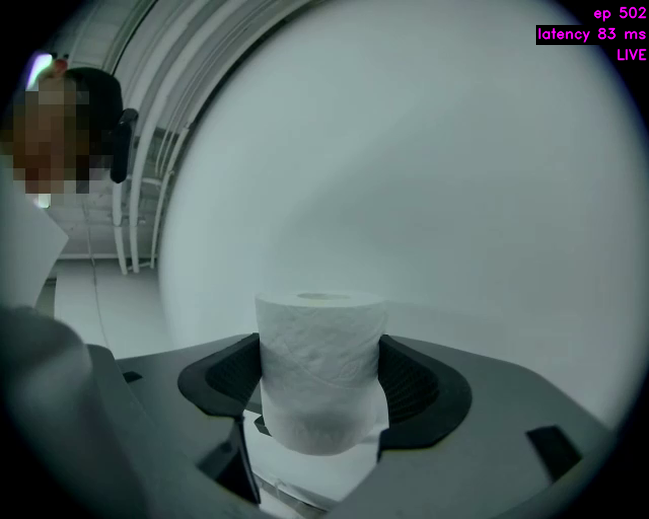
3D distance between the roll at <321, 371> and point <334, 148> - 0.25 meters
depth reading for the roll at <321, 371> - 0.06 meters
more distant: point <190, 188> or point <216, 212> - point <190, 188>
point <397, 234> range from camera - 0.15 meters
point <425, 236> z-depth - 0.14 meters
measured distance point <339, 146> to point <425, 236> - 0.17 meters
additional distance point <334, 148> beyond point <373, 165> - 0.03 meters
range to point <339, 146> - 0.19 meters
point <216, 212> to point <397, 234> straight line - 0.45 meters
